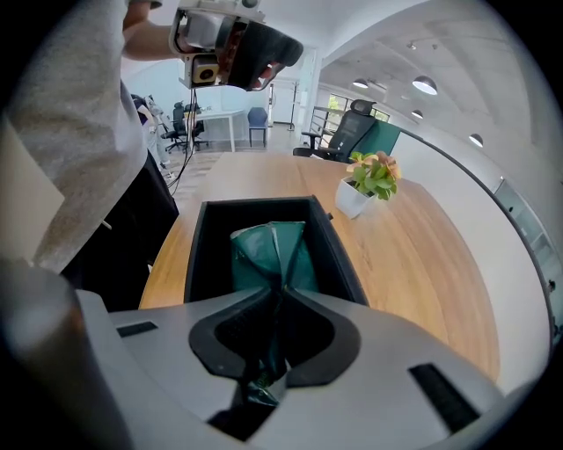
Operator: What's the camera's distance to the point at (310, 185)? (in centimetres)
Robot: Approximately 34.2 centimetres.
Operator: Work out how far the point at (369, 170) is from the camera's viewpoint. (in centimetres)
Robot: Approximately 19.5 centimetres.
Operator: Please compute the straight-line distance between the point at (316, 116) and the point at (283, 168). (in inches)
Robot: Approximately 135.6 inches.
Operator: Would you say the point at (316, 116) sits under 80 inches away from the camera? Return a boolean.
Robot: False
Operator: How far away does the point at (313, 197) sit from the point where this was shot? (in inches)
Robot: Approximately 5.9 inches.
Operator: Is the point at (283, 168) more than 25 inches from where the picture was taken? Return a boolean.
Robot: False
